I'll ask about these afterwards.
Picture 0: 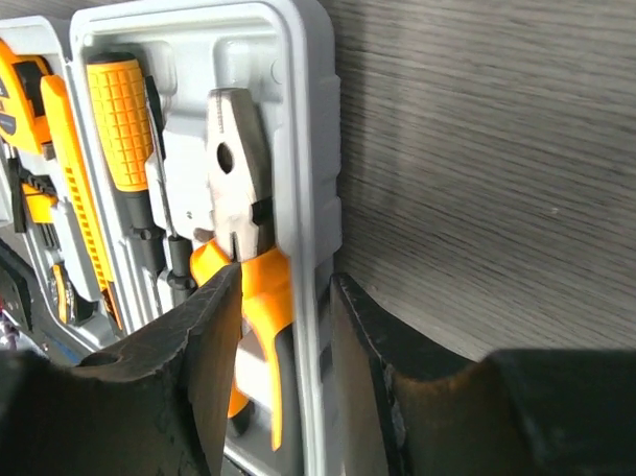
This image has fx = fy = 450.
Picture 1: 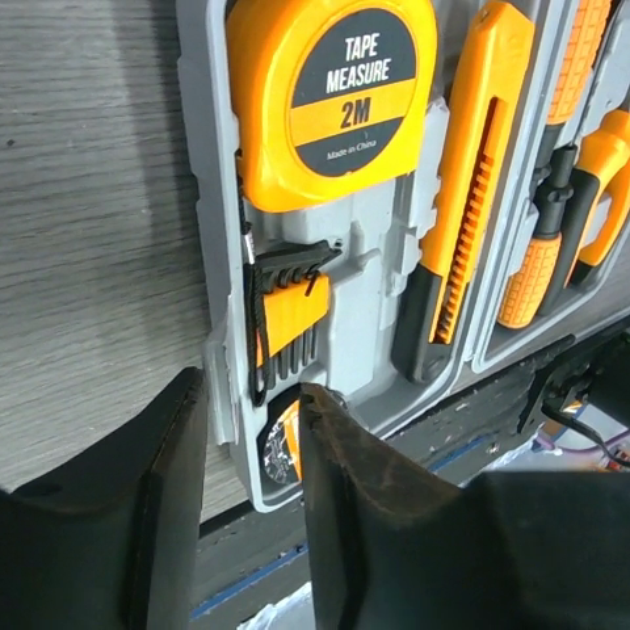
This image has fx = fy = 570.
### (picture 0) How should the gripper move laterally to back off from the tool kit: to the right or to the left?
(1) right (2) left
(1) right

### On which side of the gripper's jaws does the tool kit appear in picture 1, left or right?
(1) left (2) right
(2) right

